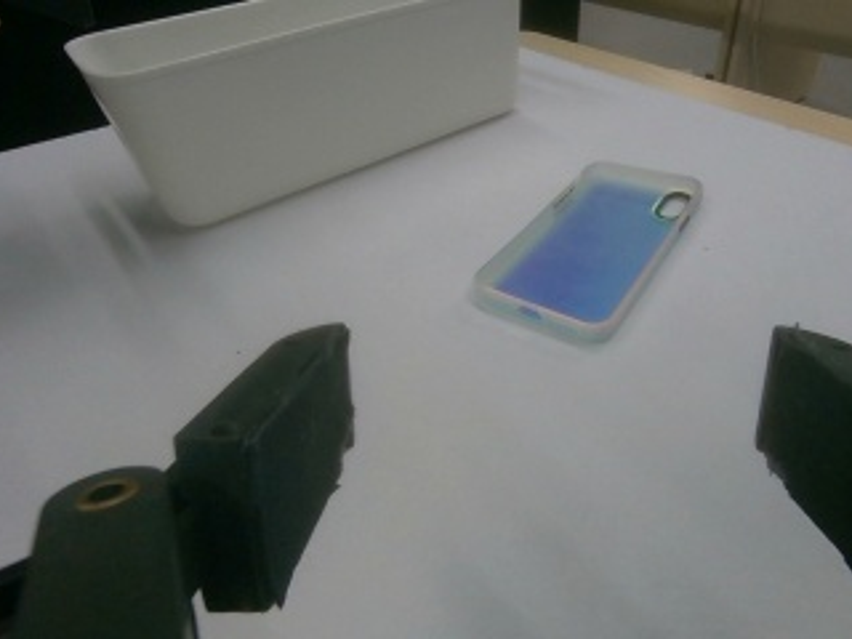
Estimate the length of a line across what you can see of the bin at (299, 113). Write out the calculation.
Actual span ≈ 25.7 cm
Edges: (117, 135), (516, 52)
Apparent span = √((516 − 117)² + (135 − 52)²) = 408 px
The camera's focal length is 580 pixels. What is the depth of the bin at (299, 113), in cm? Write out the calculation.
Distance from the camera = focal length × actual span / apparent span = 580 × 25.7 / 408 = 36.5 cm
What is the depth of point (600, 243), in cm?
31.7
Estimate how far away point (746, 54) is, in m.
1.71
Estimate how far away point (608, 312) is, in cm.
27.6
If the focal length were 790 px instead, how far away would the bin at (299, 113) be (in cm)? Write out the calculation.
Distance from the camera = focal length × actual span / apparent span = 790 × 25.7 / 408 = 49.8 cm
